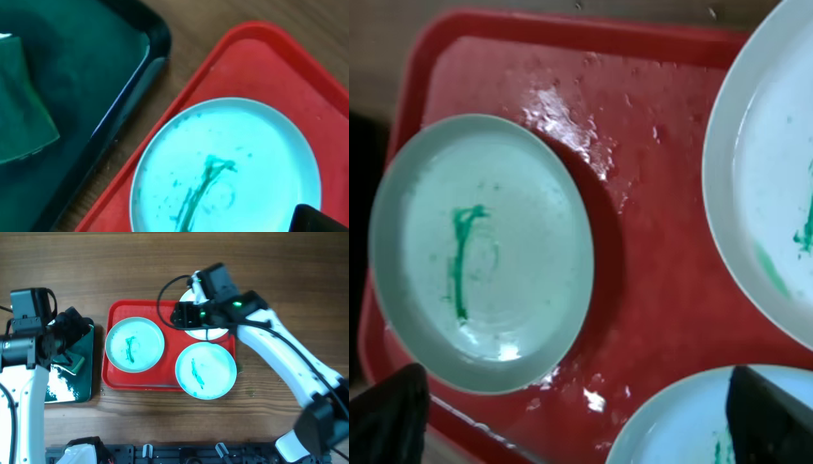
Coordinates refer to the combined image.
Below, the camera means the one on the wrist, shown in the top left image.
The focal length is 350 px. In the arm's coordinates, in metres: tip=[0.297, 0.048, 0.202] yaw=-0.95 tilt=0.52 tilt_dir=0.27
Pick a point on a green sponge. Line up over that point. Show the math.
Green sponge: at (3, 100)
Spot straight below the gripper: (79, 147)
Gap right in the image ≈ -0.060 m
Gap up in the image ≈ 0.039 m
Image right, in the arm's axes = (cos(yaw), sin(yaw)) = (cos(-0.95), sin(-0.95)) = (0.582, -0.813)
Image up, in the arm's axes = (-sin(yaw), cos(yaw)) = (0.813, 0.582)
Move = gap right × image right + gap up × image up = -0.060 × (0.582, -0.813) + 0.039 × (0.813, 0.582) = (-0.003, 0.071) m
Target = tip + move = (0.297, 0.048) + (-0.003, 0.071) = (0.294, 0.119) m
Length of the move = √((-0.003)² + 0.071²) = 0.071 m
Lined up before the move (within 0.02 m)? 0.071 ≥ 0.02, so no
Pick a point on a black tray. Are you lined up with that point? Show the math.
Black tray: at (151, 33)
Spot straight below the gripper: (79, 147)
Gap right in the image ≈ 0.061 m
Gap up in the image ≈ 0.100 m
Image right, in the arm's axes = (cos(yaw), sin(yaw)) = (cos(-0.95), sin(-0.95)) = (0.582, -0.813)
Image up, in the arm's axes = (-sin(yaw), cos(yaw)) = (0.813, 0.582)
Move = gap right × image right + gap up × image up = 0.061 × (0.582, -0.813) + 0.100 × (0.813, 0.582) = (0.117, 0.009) m
Target = tip + move = (0.297, 0.048) + (0.117, 0.009) = (0.414, 0.057) m
Length of the move = √(0.117² + 0.009²) = 0.117 m
Lined up (within 0.02 m)? 0.117 ≥ 0.02, so no
